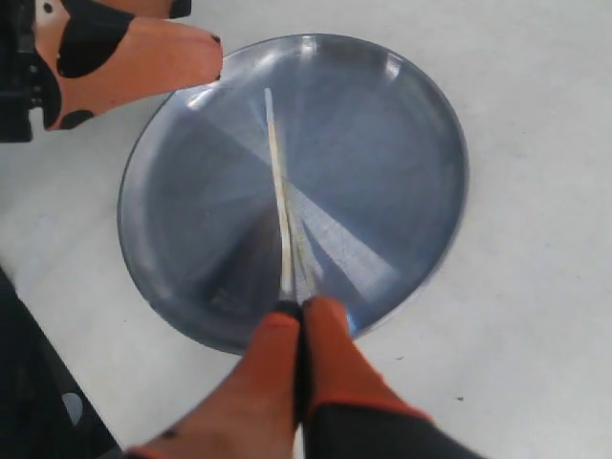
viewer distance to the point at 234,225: 0.358 meters
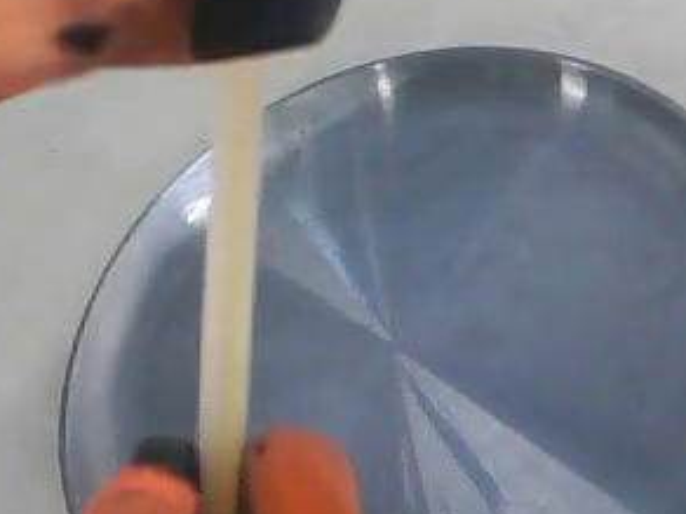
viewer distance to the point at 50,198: 0.550 meters
